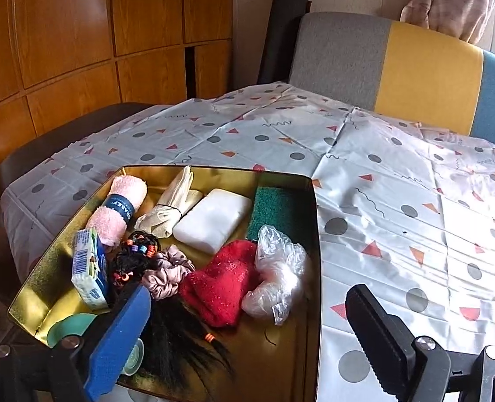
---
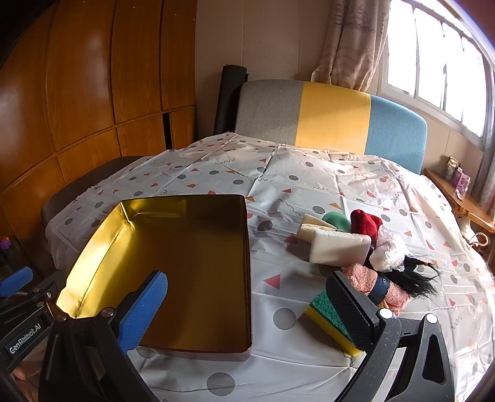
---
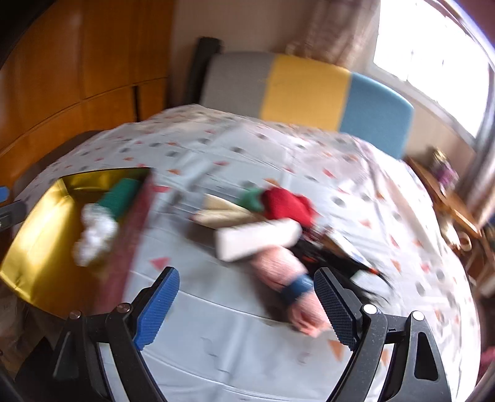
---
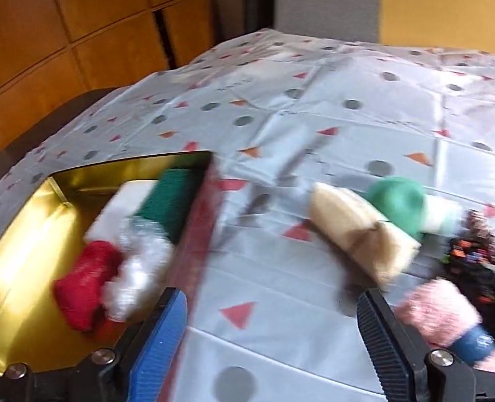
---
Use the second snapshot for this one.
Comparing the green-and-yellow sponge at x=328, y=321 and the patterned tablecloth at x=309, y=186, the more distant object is the patterned tablecloth.
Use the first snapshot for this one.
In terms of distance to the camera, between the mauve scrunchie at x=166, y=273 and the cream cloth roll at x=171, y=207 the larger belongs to the cream cloth roll.
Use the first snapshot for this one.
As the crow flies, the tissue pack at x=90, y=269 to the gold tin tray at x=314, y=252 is 21.1 centimetres.
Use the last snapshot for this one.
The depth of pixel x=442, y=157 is 34.0 centimetres.
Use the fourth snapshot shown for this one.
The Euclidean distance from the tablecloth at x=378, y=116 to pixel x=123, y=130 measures 44.6 centimetres.
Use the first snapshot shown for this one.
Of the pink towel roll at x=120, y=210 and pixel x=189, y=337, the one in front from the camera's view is pixel x=189, y=337.
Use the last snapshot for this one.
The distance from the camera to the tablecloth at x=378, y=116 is 44.3 centimetres.
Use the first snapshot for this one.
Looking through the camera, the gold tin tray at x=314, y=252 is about 24.5 centimetres away.
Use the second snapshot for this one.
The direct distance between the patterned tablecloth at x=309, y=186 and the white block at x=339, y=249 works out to 30.1 centimetres.
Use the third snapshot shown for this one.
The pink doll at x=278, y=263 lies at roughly 22.1 centimetres from the camera.
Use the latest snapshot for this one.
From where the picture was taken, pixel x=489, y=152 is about 33.1 centimetres away.
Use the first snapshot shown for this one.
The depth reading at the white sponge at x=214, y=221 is 31.0 centimetres.
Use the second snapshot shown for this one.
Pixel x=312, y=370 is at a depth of 15.7 centimetres.
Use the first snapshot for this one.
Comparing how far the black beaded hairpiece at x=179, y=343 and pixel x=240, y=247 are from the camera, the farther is pixel x=240, y=247.
